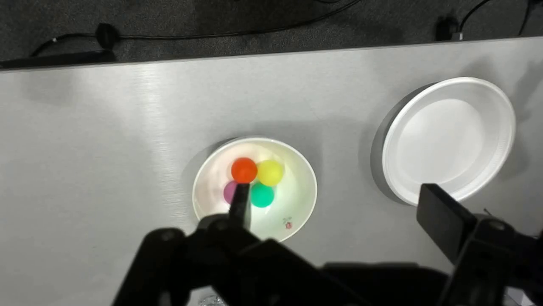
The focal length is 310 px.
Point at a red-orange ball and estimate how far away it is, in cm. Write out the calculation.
Location: (244, 166)
Endpoints: (231, 170), (257, 170)
Apparent size = 257 − 231 = 26 px
Real size ≈ 3.8 cm
Distance from the camera = focal length × real size / apparent size = 310 × 3.8 / 26 = 45.3 cm
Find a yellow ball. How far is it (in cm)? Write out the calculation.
Location: (270, 168)
Endpoints: (257, 172), (283, 172)
Apparent size = 283 − 257 = 26 px
Real size ≈ 3.8 cm
Distance from the camera = focal length × real size / apparent size = 310 × 3.8 / 26 = 45.3 cm
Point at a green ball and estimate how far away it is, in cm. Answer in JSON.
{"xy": [263, 196], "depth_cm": 47.4}
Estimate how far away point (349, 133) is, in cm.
50.4
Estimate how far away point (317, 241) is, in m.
0.580
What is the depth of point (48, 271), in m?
0.530
